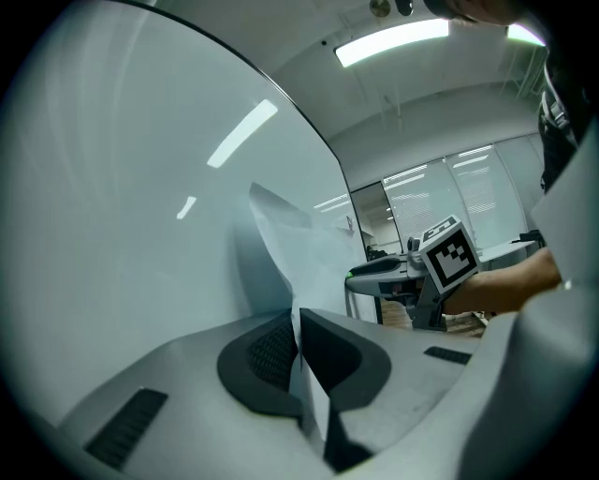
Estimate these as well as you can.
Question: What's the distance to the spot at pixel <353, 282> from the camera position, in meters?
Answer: ~0.218 m.

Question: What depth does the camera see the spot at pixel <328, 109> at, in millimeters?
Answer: ~1780 mm.

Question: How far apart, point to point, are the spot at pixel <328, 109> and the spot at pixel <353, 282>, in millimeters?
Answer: ~2714 mm.

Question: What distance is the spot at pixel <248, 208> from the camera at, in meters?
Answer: ~0.118 m.

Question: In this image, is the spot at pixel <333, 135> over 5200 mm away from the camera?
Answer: Nope.

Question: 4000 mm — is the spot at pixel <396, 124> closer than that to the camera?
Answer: Yep.

